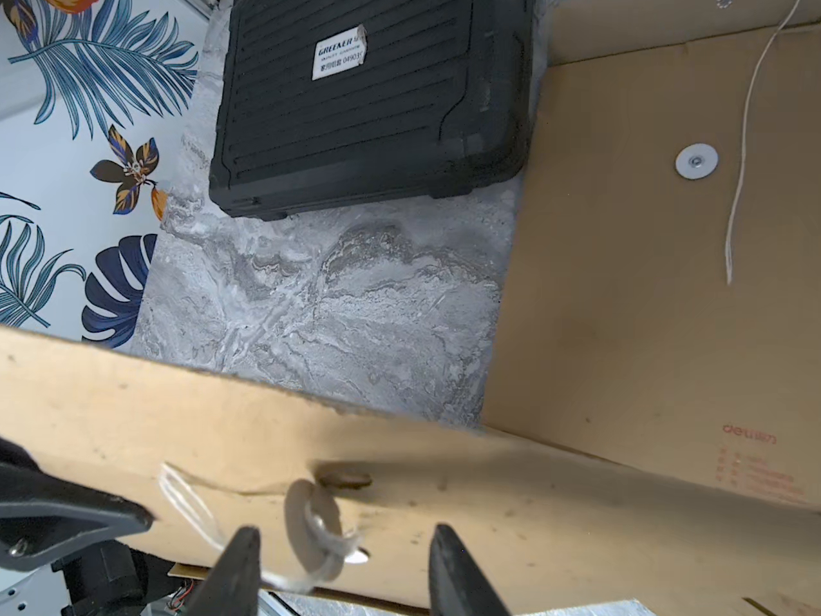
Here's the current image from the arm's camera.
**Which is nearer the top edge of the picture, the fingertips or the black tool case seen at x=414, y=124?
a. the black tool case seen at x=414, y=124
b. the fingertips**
a

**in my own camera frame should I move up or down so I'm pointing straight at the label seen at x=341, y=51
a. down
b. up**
b

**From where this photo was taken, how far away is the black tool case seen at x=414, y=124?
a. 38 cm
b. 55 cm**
a

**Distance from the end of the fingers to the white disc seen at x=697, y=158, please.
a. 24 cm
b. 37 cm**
b

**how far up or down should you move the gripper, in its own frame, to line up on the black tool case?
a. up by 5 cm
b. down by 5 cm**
a

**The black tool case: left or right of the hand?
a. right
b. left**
a

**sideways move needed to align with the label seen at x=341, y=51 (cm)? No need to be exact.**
left by 1 cm

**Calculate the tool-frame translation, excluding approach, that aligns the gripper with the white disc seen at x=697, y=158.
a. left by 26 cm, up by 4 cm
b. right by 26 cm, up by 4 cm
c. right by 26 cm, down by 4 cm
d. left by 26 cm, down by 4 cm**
b

